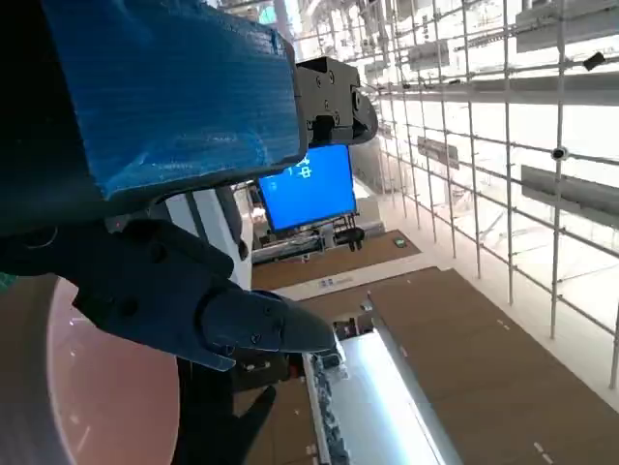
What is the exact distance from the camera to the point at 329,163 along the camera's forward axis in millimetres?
1379

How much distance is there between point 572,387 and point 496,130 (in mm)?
2320

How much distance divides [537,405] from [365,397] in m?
1.205

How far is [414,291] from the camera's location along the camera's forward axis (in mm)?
3746

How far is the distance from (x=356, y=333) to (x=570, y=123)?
247.4 centimetres

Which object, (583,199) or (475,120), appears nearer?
(583,199)

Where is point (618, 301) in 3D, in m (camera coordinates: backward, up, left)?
(-2.772, -0.492, -2.289)

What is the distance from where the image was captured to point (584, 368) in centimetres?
271.5

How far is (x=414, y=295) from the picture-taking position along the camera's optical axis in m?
3.688

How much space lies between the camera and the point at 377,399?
300.1cm

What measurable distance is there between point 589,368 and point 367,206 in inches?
111.86

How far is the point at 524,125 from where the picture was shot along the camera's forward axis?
10.771 ft

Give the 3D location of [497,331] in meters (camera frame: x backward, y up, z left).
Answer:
(-3.099, -0.795, -1.556)

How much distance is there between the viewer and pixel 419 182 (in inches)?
200.91

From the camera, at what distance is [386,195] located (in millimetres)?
5445

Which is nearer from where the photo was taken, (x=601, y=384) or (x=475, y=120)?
(x=601, y=384)
